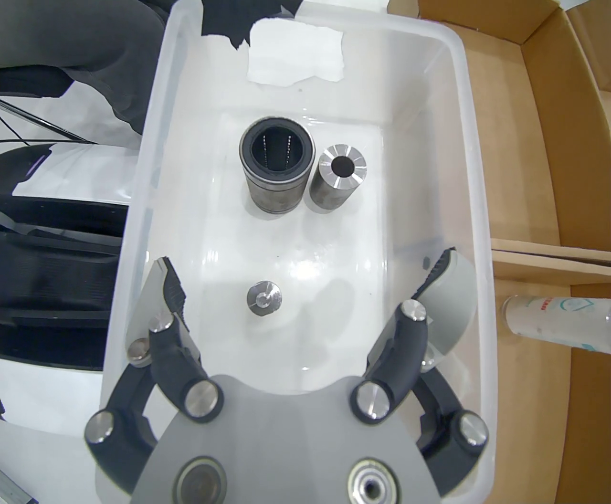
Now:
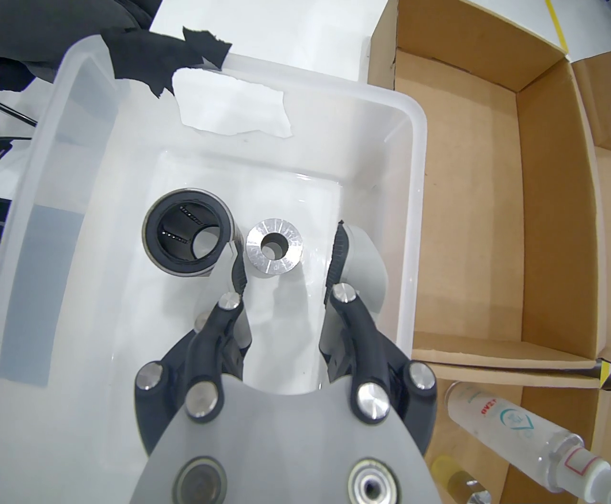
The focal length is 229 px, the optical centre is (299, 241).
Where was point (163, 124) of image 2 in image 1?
[230, 83]
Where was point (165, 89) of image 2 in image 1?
[244, 41]
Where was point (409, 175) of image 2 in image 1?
[455, 84]
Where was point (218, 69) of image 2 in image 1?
[292, 17]
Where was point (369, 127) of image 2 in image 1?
[411, 59]
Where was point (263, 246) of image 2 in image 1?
[330, 172]
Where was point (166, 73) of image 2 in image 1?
[248, 25]
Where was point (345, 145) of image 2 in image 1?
[388, 83]
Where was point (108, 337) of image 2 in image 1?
[193, 274]
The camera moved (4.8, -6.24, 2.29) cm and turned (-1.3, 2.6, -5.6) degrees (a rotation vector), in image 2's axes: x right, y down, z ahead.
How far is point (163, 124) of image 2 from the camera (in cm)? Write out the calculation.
Same point in image 1: (230, 83)
Lens distortion: small
With the camera's turn undone = (230, 83) rotated by (1.3, -2.6, 5.6) degrees = (234, 66)
Disparity in x = 234 - 163 = 71 px
Pixels from centre = 234 - 299 = -65 px
Depth = (focal length * move right - pixels from centre * move ahead) / disparity = (229 * 4.8 - (-65) * 2.29) / 71 = (1099.2 - (-148.85)) / 71 = 1248.05 / 71 = 17.6 cm
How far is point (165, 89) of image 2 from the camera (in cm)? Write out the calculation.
Same point in image 1: (244, 41)
Lens distortion: too large to triangulate
Estimated depth ≈ 13.5 cm
